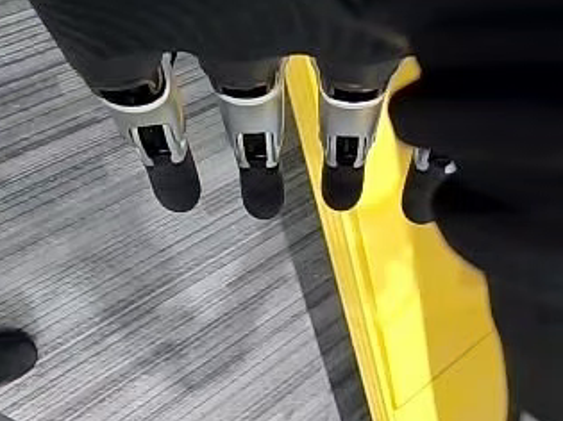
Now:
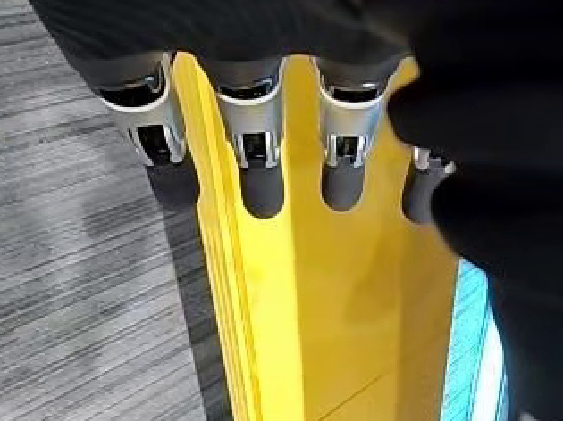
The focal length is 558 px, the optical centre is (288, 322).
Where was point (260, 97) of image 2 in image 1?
on the gripper
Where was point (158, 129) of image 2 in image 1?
on the gripper
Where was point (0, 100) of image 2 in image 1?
hidden
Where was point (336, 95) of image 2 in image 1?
on the gripper
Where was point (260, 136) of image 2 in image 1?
on the gripper
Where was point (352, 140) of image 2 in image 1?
on the gripper
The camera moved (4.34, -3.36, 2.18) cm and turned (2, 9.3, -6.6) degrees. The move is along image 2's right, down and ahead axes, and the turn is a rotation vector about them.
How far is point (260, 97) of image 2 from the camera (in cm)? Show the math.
In image 1: it moves with the camera, so can't triangulate
Estimated depth ~ 14.2 cm
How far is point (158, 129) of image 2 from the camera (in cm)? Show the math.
In image 1: it moves with the camera, so can't triangulate
Estimated depth ~ 13.7 cm
